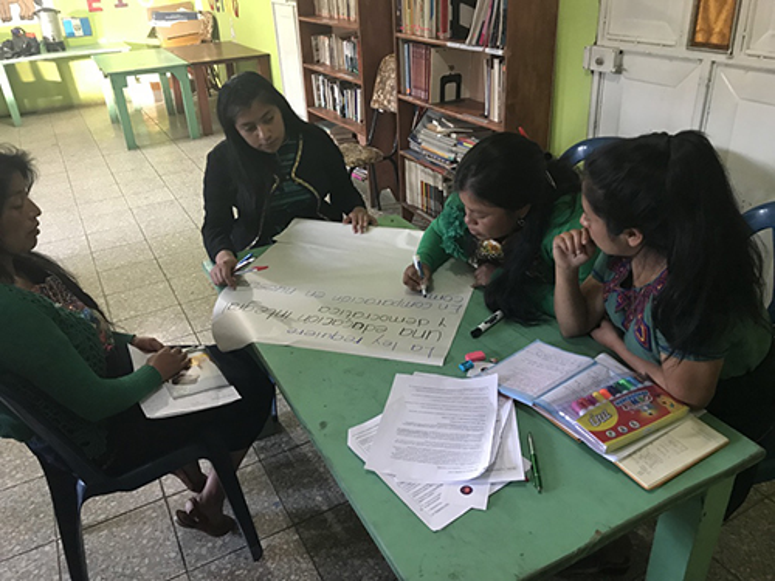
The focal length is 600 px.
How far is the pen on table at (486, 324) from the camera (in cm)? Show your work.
Edge pixels: (471, 337), (502, 312)
Actual span ≈ 8.5 cm
Span in pixels = √((502 - 471)² + (337 - 312)²) = 40 px
Distance from the camera = focal length × actual span / span in pixels = 600 × 8.5 / 40 = 127.5 cm
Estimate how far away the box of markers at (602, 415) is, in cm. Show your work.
Edge pixels: (534, 404), (688, 412)
Actual span ≈ 25.0 cm
Span in pixels = √((688 - 534)² + (412 - 404)²) = 154 px
Distance from the camera = focal length × actual span / span in pixels = 600 × 25.0 / 154 = 97.4 cm
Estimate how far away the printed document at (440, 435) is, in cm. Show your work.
Edge pixels: (378, 427), (495, 427)
Actual span ≈ 19.4 cm
Span in pixels = 495 - 378 = 117 px
Distance from the camera = focal length × actual span / span in pixels = 600 × 19.4 / 117 = 99.5 cm
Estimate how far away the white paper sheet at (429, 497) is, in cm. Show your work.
Edge pixels: (350, 427), (483, 509)
Actual span ≈ 22.5 cm
Span in pixels = √((483 - 350)² + (509 - 427)²) = 156 px
Distance from the camera = focal length × actual span / span in pixels = 600 × 22.5 / 156 = 86.5 cm
